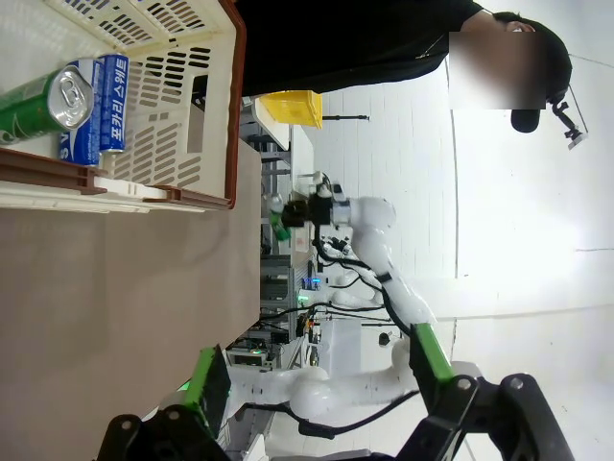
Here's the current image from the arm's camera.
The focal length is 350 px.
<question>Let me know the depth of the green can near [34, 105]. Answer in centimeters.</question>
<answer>19.6</answer>
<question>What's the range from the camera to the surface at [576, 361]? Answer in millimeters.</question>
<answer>3800</answer>
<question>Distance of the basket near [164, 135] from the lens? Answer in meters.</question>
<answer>0.410</answer>
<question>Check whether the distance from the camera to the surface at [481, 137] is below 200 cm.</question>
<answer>No.</answer>
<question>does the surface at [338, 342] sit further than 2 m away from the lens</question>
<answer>Yes.</answer>
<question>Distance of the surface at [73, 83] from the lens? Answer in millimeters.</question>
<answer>213</answer>
